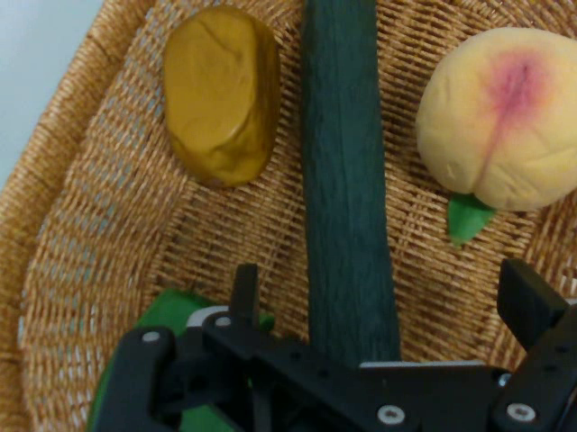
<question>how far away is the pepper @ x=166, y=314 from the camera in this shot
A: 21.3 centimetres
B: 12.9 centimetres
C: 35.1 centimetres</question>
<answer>A</answer>
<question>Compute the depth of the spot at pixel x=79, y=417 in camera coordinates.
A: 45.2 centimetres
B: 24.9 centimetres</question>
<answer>B</answer>
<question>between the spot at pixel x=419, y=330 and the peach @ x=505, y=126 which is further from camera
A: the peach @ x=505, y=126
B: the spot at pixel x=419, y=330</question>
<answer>B</answer>
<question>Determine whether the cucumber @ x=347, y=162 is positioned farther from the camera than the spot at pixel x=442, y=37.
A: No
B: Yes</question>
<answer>A</answer>
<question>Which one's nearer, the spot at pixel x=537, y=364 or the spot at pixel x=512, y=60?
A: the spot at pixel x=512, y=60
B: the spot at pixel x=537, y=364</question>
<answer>B</answer>
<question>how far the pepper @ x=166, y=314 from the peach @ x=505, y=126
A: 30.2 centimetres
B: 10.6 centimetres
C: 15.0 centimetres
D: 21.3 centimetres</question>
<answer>C</answer>
